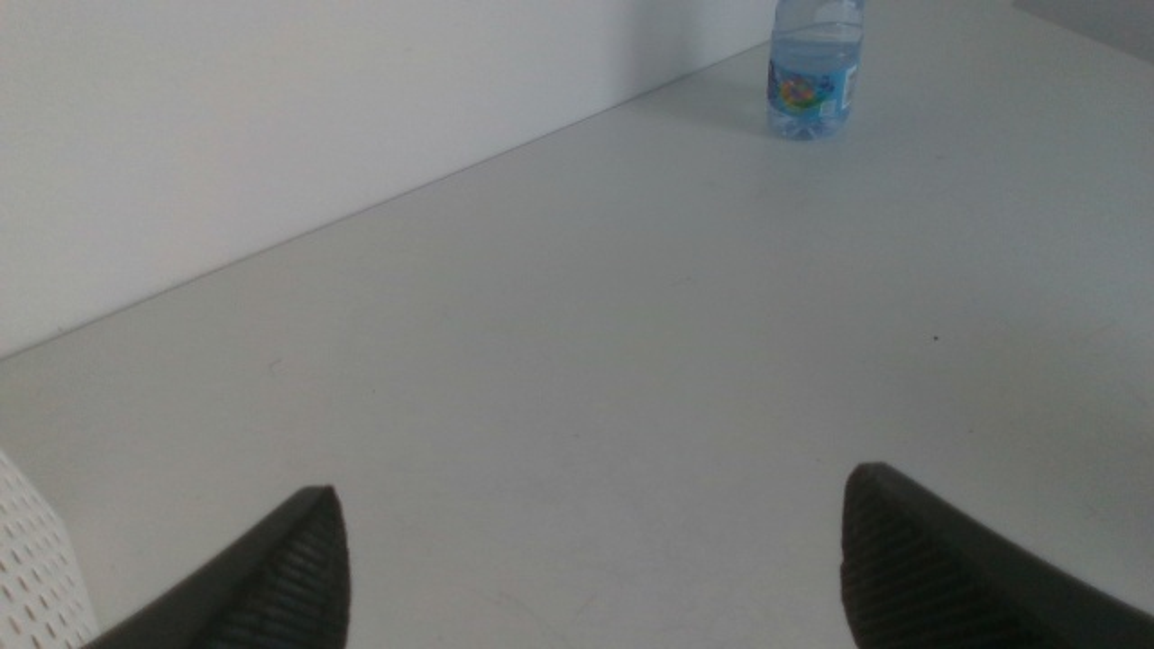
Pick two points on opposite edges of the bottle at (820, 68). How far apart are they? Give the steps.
Actual span ≈ 6.3 cm
Edges: (771, 64), (857, 72)
Span in pixels = √((857 - 771)² + (72 - 64)²) = 86 px
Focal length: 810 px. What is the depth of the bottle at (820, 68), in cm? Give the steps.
Depth = focal length × actual span / span in pixels = 810 × 6.3 / 86 = 59.3 cm
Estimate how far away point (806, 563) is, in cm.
40.2
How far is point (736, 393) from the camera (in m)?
0.48
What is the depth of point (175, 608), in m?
0.08
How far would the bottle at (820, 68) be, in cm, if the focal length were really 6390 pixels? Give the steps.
Depth = focal length × actual span / span in pixels = 6390 × 6.3 / 86 = 468.1 cm
